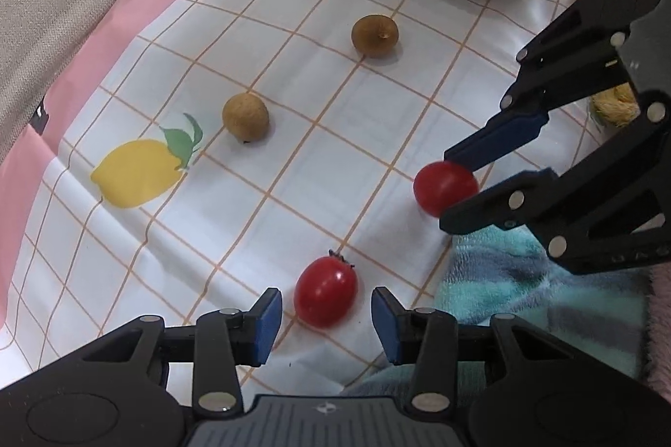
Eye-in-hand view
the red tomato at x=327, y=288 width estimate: 3.5 cm
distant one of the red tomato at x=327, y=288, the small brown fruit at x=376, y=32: the small brown fruit
